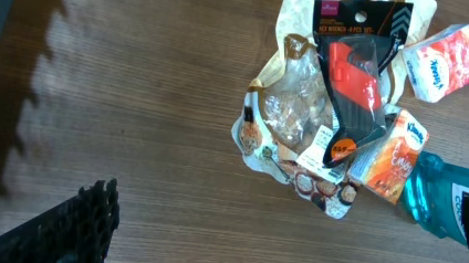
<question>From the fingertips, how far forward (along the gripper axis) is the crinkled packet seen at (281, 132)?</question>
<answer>~17.2 centimeters</answer>
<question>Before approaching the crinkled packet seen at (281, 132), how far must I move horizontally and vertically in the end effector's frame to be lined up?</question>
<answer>Left by 0.5 centimeters, then down by 9.1 centimeters</answer>
